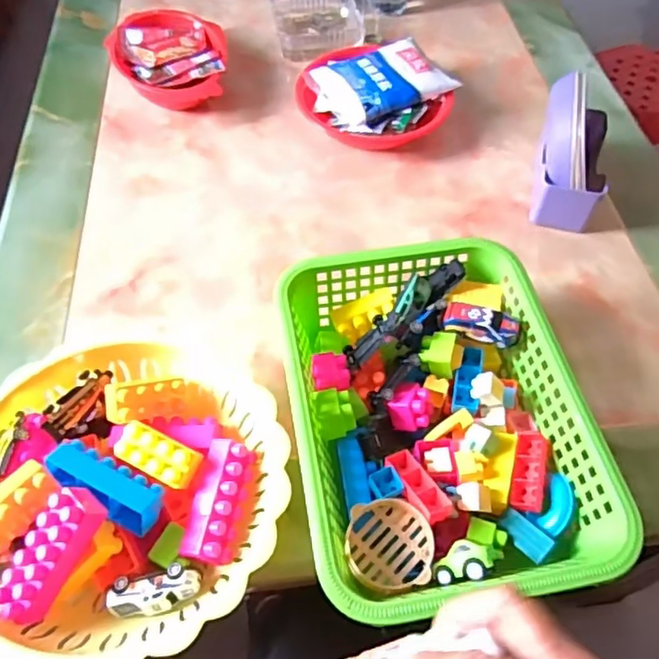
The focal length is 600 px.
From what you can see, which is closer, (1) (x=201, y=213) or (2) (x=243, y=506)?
(2) (x=243, y=506)

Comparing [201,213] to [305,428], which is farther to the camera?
[201,213]

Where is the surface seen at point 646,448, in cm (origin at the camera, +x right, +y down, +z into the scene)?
(27.7, 10.4, 52.2)

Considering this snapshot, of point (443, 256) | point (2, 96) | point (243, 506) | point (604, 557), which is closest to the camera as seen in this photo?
point (604, 557)

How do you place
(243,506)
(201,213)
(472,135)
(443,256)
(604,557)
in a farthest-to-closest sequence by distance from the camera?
(472,135)
(201,213)
(443,256)
(243,506)
(604,557)

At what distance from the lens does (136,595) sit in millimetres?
411

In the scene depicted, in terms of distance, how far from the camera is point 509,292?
528 mm

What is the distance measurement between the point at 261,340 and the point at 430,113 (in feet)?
1.22

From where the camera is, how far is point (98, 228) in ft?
2.14

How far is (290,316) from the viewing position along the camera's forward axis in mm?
503

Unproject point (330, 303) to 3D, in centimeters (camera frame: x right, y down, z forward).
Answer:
(0.1, -2.4, 55.7)

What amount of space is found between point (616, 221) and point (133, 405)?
0.55 m

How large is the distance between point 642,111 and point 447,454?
997 millimetres

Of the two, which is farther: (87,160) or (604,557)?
(87,160)

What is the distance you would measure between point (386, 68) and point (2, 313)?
0.52 m

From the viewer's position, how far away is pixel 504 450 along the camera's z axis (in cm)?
47.7

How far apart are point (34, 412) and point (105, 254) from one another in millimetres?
216

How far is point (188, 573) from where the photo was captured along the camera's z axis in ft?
1.38

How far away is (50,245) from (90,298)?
8.8 centimetres

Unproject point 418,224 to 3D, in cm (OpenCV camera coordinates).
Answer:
(9.9, -11.7, 67.1)

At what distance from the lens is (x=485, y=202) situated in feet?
2.25

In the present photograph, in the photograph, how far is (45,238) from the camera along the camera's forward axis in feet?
2.11

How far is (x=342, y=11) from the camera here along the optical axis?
2.937 feet
